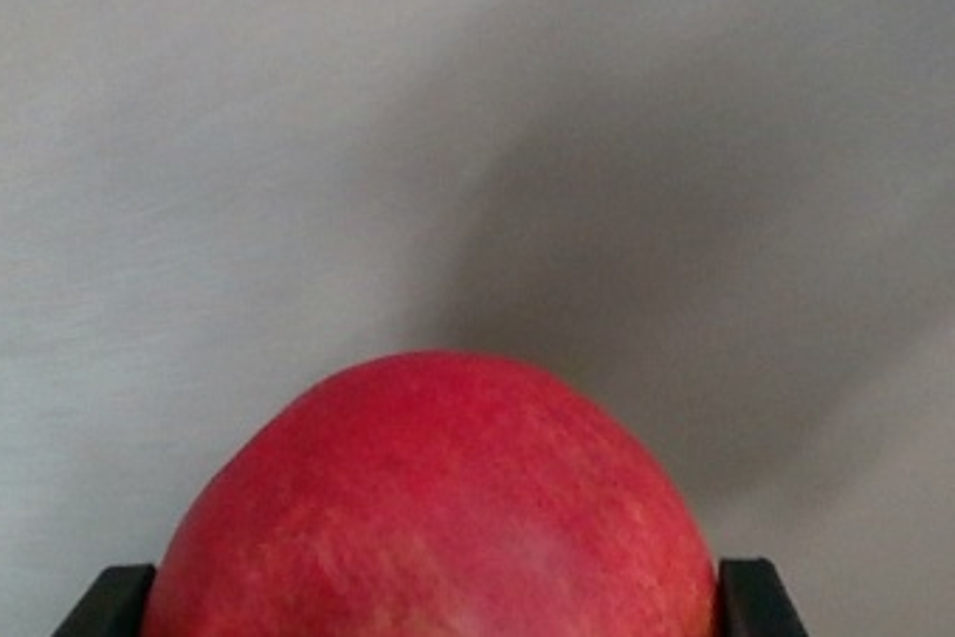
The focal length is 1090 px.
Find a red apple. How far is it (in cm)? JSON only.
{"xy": [432, 627], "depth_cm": 11.8}
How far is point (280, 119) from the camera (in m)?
0.197
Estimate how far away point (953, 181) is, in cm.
19.3
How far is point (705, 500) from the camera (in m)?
0.212
